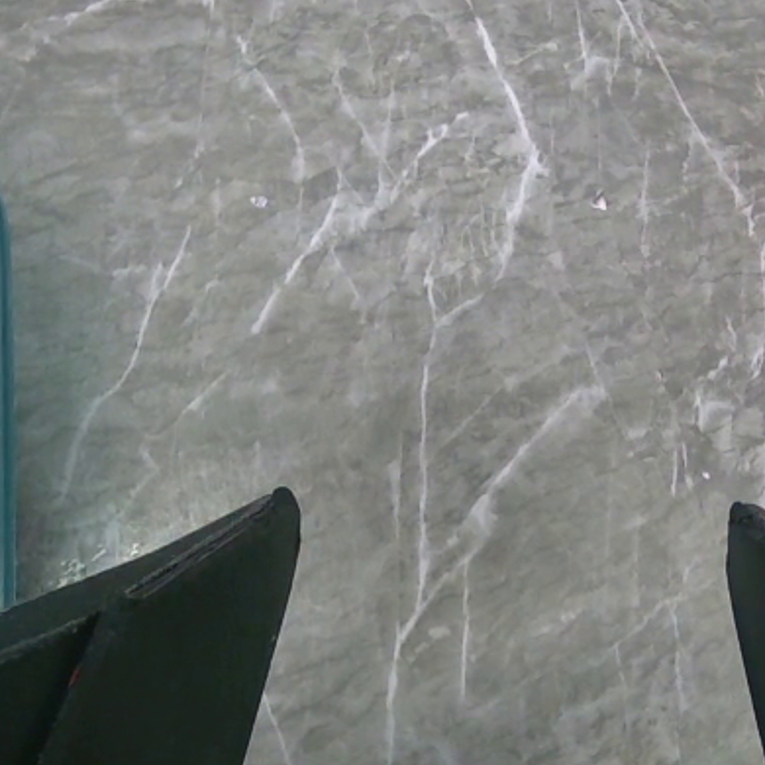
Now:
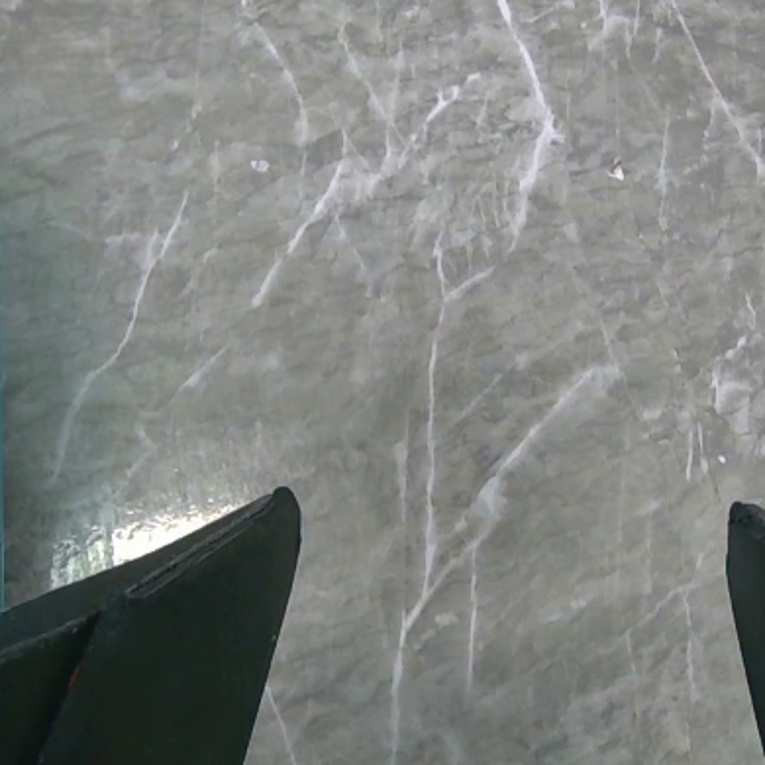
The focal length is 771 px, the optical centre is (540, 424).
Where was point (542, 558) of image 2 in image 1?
[532, 572]
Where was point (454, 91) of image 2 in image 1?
[443, 129]
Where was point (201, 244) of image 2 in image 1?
[202, 275]
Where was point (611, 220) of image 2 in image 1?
[594, 249]
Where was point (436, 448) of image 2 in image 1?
[428, 467]
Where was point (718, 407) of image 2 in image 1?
[702, 425]
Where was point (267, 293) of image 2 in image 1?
[266, 321]
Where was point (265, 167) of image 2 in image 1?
[264, 203]
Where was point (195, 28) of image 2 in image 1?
[198, 74]
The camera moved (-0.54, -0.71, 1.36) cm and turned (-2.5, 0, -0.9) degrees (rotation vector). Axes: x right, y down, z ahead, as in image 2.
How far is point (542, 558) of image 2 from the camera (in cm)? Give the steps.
Same point in image 1: (532, 572)
Lens distortion: small
With the camera's turn undone = (532, 572) rotated by (2.5, 0, 0.9) degrees = (530, 537)
Shift in y = 537 − 558 = -21 px
Pixels from centre = 537 − 424 = 113 px
Depth = (focal length × move down − pixels from centre × move ahead) / shift = (771 × (-0.71) − 113 × 1.36) / (-21) = (-547.41 − 153.68) / (-21) = -701.09 / (-21) = 33.4 cm
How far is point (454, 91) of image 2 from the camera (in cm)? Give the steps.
Same point in image 1: (443, 129)
Lens distortion: small
With the camera's turn undone = (443, 129) rotated by (2.5, 0, 0.9) degrees = (446, 88)
Shift in x = 446 − 454 = -8 px, too small to triangulate
Estimated depth ≈ 38.3 cm
